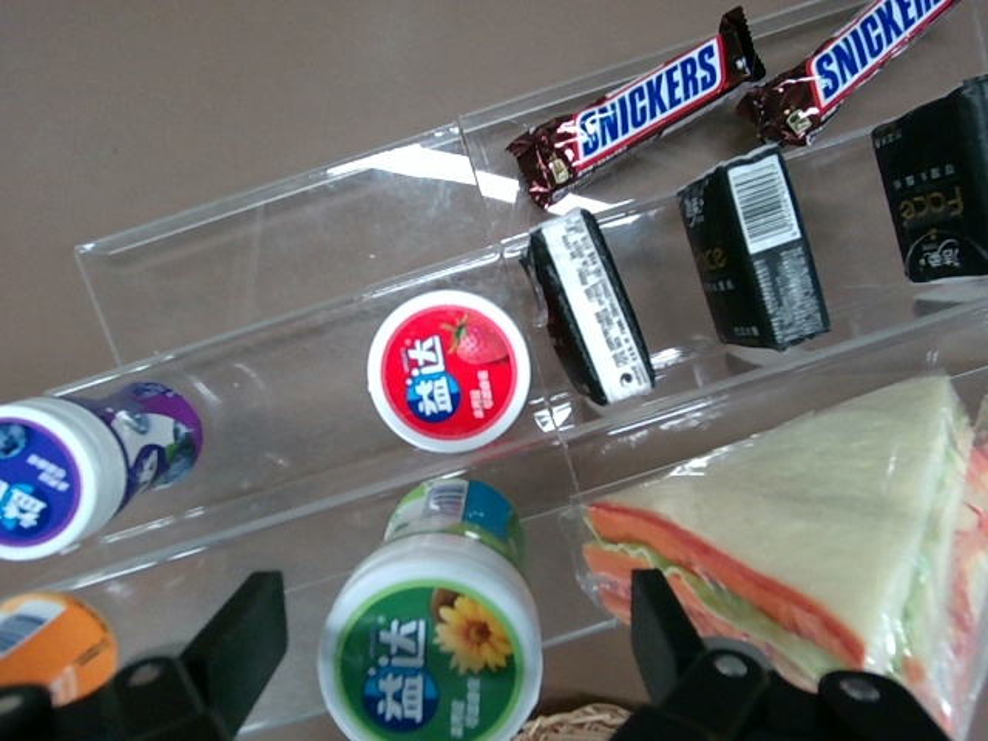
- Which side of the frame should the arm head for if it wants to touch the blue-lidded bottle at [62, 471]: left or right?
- left
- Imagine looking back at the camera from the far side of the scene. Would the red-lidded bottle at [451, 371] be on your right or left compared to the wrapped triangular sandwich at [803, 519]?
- right
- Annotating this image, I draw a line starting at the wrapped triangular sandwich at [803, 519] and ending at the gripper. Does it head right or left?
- left
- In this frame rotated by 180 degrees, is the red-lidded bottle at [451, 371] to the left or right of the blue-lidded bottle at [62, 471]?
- left
